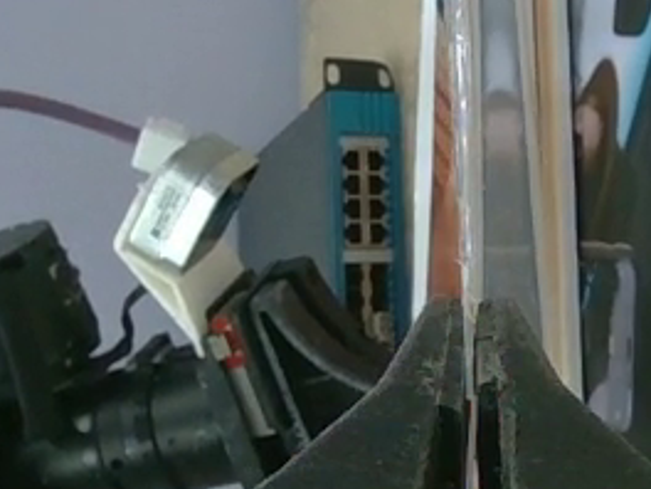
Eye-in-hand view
I'd like the distance from the camera to the spot at pixel (588,48).
(A) 598 mm
(B) 394 mm
B
I'd like the distance from the camera to the spot at pixel (420,480).
(A) 52 mm
(B) 84 mm
B
I'd like the distance from the camera to the spot at pixel (223,159).
(A) 243 mm
(B) 400 mm
B
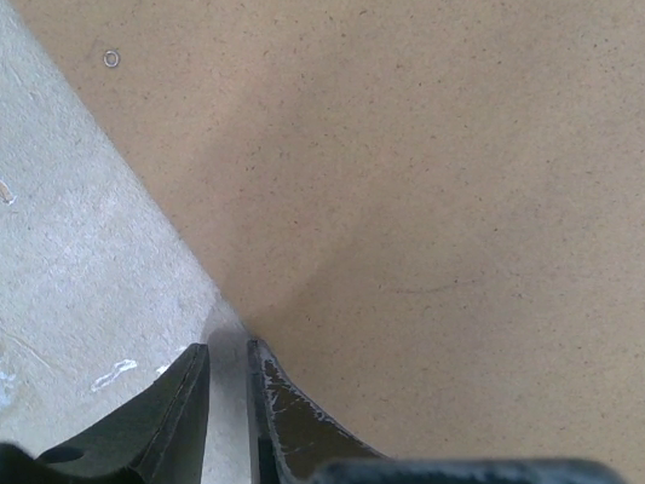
I'd like the distance from the camera to the spot at pixel (643,428).
(A) 315 mm
(B) 156 mm
B
I'd like the distance from the camera to the spot at pixel (248,297).
(A) 148 mm
(B) 46 mm
(C) 83 mm
(D) 265 mm
A
I'd like the distance from the camera to the spot at pixel (477,393).
(A) 154 mm
(B) 306 mm
(C) 77 mm
(D) 39 mm
A
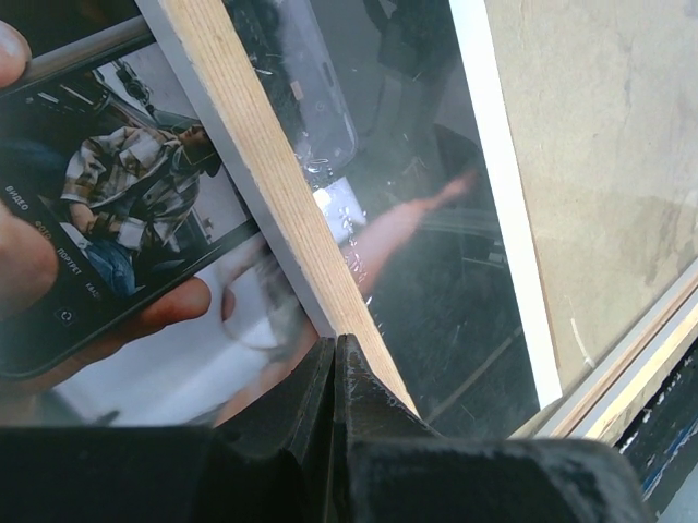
I'd like the distance from the camera to the spot at pixel (552,50).
(A) 413 mm
(B) 775 mm
(C) 220 mm
C
I'd like the distance from the camera to the spot at pixel (249,318).
(A) 38 mm
(B) 80 mm
(C) 166 mm
C
I'd like the distance from the camera to the spot at pixel (396,166).
(A) 183 mm
(B) 84 mm
A
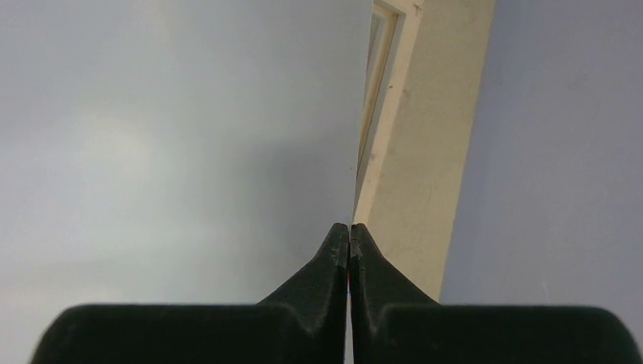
I'd like the distance from the camera to the spot at pixel (274,150).
(A) 2002 mm
(B) 498 mm
(C) 248 mm
(D) 999 mm
C
I'd like the distance from the camera to the spot at pixel (608,220).
(A) 139 mm
(B) 207 mm
(C) 307 mm
C
I'd like the distance from the camera to the spot at pixel (255,256).
(A) 572 mm
(B) 175 mm
(C) 260 mm
(D) 386 mm
C
